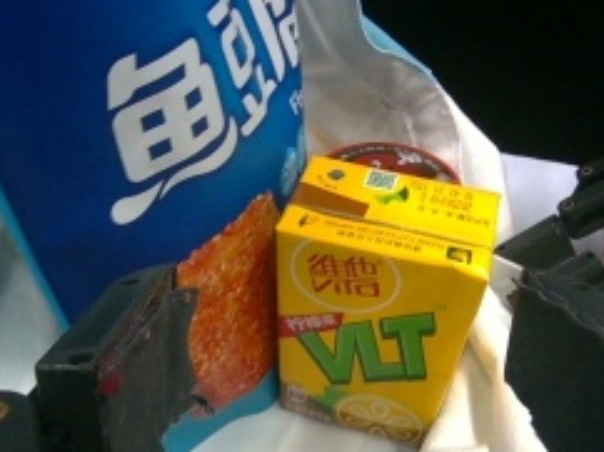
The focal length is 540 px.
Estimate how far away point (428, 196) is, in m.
0.169
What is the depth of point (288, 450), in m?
0.228
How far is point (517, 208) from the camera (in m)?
0.330
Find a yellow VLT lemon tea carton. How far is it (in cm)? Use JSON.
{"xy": [383, 233], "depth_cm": 15.8}
